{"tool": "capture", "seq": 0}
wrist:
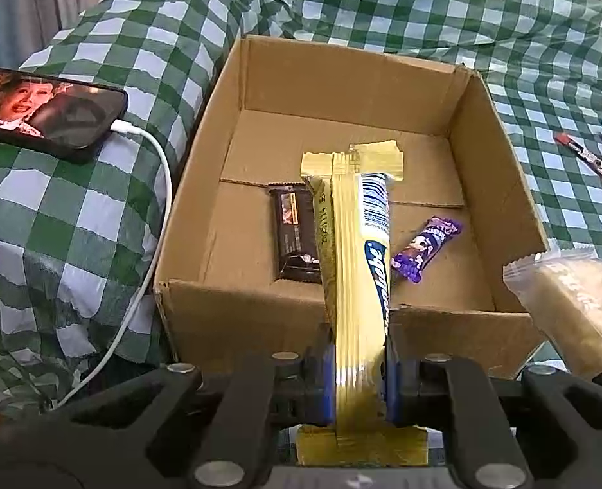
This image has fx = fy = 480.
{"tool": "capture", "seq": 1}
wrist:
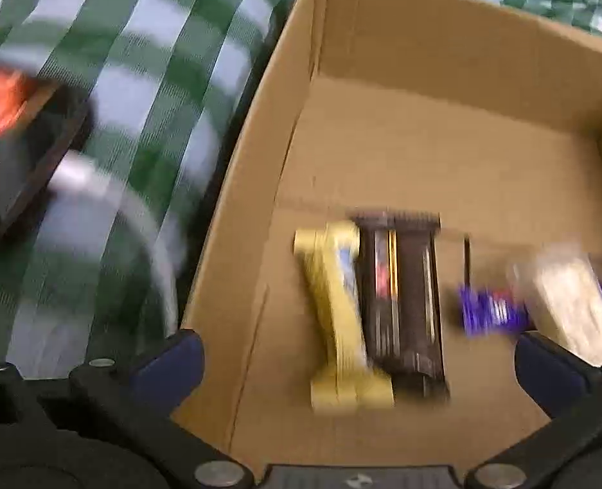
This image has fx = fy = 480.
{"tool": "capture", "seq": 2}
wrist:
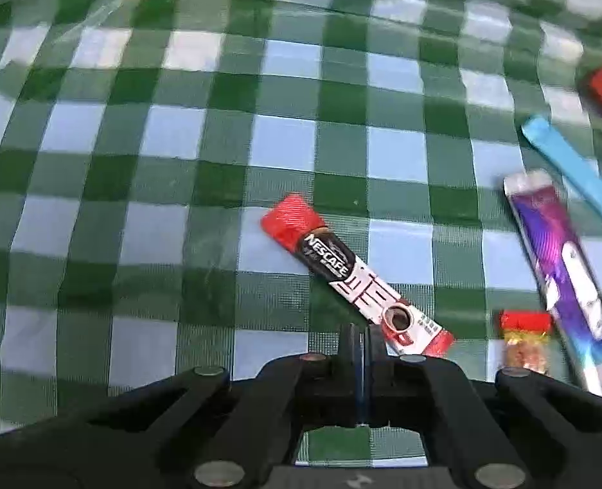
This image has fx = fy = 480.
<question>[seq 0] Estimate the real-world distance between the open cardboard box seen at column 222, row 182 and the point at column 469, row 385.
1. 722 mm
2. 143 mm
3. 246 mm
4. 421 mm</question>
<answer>4</answer>
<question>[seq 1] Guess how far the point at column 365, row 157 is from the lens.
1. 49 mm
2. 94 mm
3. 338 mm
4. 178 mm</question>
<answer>3</answer>
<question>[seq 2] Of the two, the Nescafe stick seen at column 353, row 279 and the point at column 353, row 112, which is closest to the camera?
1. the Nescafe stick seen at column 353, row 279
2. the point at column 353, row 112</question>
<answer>1</answer>
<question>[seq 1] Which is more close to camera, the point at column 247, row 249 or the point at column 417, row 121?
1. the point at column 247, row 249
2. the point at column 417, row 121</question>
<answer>1</answer>
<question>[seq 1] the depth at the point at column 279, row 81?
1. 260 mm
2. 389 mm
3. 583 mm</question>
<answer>1</answer>
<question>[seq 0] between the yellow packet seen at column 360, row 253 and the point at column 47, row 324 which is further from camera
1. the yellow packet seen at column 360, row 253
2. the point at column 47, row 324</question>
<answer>2</answer>
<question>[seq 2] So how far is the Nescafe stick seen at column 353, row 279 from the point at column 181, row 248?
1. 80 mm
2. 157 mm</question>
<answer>1</answer>
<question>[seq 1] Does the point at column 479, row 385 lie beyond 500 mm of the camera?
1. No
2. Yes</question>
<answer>1</answer>
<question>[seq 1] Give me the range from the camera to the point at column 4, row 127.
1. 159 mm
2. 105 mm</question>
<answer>1</answer>
